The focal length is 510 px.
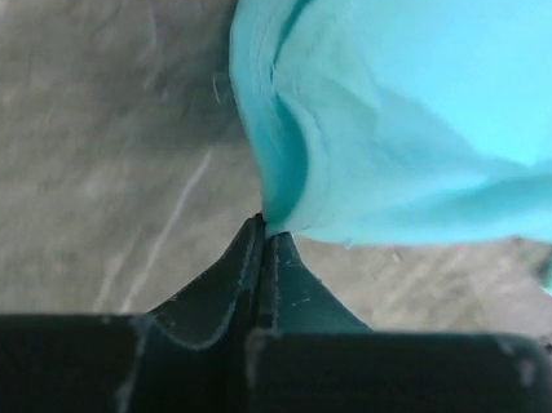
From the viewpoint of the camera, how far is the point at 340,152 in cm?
19.4

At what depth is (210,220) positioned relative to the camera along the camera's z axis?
0.191m

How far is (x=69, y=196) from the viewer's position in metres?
0.154

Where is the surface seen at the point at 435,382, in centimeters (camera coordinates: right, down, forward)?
(1.0, 1.1, 3.2)

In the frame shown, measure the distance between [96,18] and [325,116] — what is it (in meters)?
0.085

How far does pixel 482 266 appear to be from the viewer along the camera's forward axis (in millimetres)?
357

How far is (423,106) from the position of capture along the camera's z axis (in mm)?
197

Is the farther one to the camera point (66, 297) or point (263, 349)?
point (66, 297)

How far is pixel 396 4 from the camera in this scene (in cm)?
15.7

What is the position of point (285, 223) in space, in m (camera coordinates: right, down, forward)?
(0.003, 0.005, 0.149)

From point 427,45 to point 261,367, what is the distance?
167 mm

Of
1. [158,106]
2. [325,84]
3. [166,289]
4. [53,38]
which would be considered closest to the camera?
[53,38]

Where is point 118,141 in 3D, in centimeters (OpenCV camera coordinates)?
(-4.6, -1.9, 14.8)

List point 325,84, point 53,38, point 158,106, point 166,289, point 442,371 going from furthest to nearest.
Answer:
point 166,289
point 325,84
point 158,106
point 53,38
point 442,371

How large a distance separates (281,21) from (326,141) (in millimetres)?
55

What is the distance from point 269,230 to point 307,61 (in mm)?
59

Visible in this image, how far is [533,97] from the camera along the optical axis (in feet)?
0.728

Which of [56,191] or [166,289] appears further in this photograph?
[166,289]

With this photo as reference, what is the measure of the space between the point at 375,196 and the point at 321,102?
0.061 meters

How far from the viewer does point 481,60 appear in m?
0.191

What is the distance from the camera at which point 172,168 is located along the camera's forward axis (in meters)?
0.165

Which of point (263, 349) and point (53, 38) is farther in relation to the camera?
point (53, 38)

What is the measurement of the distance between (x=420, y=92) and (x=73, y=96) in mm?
125
